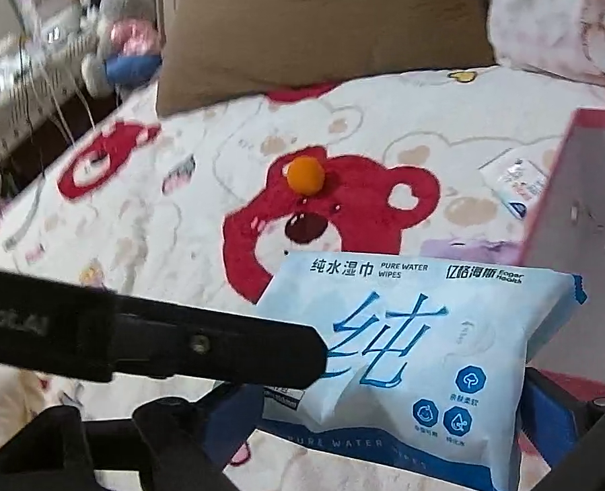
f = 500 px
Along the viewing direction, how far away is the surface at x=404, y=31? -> From the viewpoint of this photo, the surface at x=404, y=31 is 58.5 centimetres away.
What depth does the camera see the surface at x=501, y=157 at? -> The scene depth at the surface at x=501, y=157 is 43.0 centimetres.
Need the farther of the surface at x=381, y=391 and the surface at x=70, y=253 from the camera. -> Of the surface at x=381, y=391 and the surface at x=70, y=253, the one farther from the camera is the surface at x=70, y=253.
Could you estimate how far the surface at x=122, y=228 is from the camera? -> The surface at x=122, y=228 lies at roughly 66.6 centimetres from the camera.
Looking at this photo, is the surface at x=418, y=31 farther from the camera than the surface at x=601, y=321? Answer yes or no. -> yes
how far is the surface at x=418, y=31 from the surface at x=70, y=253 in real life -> The distance separating the surface at x=70, y=253 and the surface at x=418, y=31 is roughly 56.4 centimetres.
